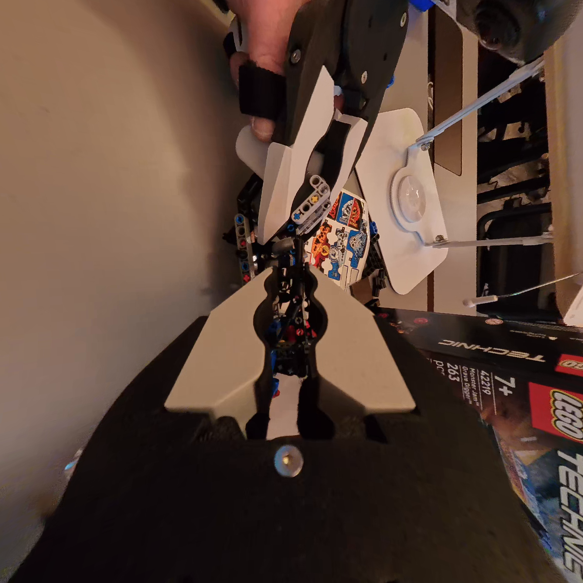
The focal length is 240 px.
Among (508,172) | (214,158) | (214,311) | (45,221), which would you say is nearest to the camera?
(214,311)

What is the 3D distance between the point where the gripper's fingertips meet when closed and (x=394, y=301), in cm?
22.6

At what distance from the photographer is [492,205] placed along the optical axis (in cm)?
213.5

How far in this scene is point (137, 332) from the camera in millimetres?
168

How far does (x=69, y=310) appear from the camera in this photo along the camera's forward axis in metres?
0.15

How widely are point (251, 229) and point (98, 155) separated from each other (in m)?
0.10

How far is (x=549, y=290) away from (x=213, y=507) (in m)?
1.39

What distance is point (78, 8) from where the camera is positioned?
15.0 centimetres

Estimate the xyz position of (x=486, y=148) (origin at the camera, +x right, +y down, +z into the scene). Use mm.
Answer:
(1342, -980, 1682)

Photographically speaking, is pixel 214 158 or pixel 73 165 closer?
pixel 73 165

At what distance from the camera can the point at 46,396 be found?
14.3 cm

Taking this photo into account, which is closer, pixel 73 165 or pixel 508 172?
pixel 73 165

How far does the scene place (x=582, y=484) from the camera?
13.5 centimetres

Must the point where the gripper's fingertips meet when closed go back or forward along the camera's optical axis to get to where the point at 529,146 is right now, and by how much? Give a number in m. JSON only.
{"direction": "forward", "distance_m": 1.366}

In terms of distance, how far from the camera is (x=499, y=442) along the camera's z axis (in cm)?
16.4

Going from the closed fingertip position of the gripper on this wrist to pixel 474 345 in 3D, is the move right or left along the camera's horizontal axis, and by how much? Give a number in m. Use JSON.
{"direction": "right", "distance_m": 0.132}

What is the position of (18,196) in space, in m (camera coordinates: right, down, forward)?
(-0.152, -0.053, 0.136)

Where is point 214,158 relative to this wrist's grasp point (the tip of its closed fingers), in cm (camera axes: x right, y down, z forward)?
(-6.2, -9.2, 4.4)

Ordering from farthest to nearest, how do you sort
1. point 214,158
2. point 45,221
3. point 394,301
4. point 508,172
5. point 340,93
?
point 508,172 → point 394,301 → point 214,158 → point 340,93 → point 45,221

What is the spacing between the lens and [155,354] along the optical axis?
174 mm

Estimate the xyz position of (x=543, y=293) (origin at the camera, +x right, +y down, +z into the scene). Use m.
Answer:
(1.014, 0.009, 0.984)

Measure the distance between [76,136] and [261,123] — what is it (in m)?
0.12

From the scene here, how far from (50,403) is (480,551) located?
202 millimetres

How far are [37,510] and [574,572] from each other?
32.3 cm

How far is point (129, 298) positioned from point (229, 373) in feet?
0.43

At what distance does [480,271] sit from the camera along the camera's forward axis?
1.17 metres

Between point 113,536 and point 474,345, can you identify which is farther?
point 474,345
